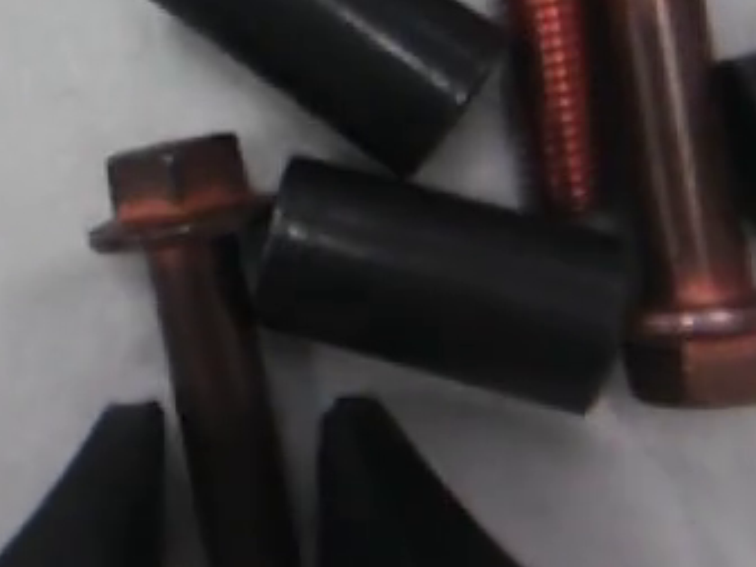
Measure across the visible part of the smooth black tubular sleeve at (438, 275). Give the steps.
Physical size ≈ 1.8 cm
Opposite edges: (414, 368), (460, 196)
Apparent size = √((460 − 414)² + (368 − 196)²) = 178 px
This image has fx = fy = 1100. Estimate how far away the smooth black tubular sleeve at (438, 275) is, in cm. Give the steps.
Distance = focal length × physical size ÷ apparent size = 1100 × 1.8 ÷ 178 = 11.1 cm
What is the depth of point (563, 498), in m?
0.126
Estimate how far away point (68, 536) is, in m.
0.087
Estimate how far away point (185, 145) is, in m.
0.113
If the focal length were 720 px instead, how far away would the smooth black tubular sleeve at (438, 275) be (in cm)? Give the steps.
Distance = focal length × physical size ÷ apparent size = 720 × 1.8 ÷ 178 = 7.3 cm
